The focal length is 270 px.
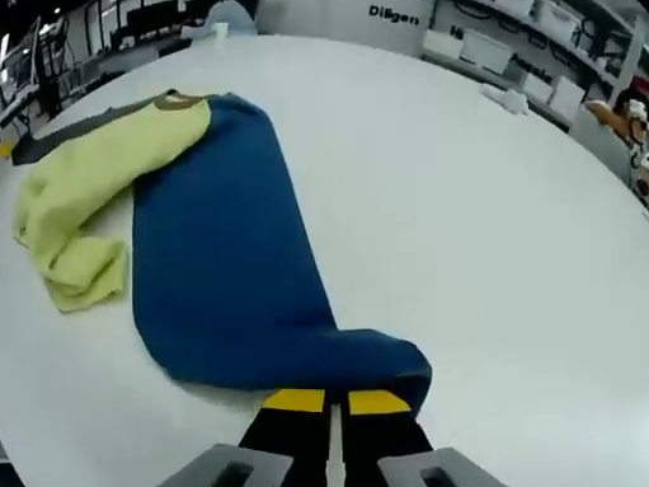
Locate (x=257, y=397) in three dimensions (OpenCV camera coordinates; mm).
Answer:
(-32, 70, 107)

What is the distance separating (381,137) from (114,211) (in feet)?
0.882

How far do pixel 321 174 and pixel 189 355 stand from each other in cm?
16.5

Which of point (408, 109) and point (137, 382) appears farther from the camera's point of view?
point (408, 109)

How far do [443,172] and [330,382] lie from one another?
225 millimetres

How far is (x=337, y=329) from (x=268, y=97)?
326 millimetres

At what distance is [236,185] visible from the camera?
0.182m

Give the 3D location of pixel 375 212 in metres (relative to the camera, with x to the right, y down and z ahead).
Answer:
(0.037, -0.022, 0.194)

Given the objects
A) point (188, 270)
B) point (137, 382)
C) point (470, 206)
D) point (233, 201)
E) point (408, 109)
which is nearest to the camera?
point (137, 382)

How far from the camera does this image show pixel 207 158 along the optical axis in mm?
205

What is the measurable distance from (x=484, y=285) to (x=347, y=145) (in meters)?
0.178

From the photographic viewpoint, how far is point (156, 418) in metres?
0.092

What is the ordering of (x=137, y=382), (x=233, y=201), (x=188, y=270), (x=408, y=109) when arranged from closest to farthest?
1. (x=137, y=382)
2. (x=188, y=270)
3. (x=233, y=201)
4. (x=408, y=109)

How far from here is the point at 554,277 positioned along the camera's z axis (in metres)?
0.173

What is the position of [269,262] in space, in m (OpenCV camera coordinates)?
(-0.030, 0.010, 0.147)

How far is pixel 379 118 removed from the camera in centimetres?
30.6

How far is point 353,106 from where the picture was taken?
1.064 ft

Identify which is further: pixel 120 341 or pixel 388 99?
pixel 388 99

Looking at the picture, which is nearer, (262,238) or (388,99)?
(262,238)

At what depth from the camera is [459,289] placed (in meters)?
0.158

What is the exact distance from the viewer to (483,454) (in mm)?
91

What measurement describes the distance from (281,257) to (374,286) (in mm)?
56

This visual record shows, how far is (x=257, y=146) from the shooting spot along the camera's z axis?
21.9cm
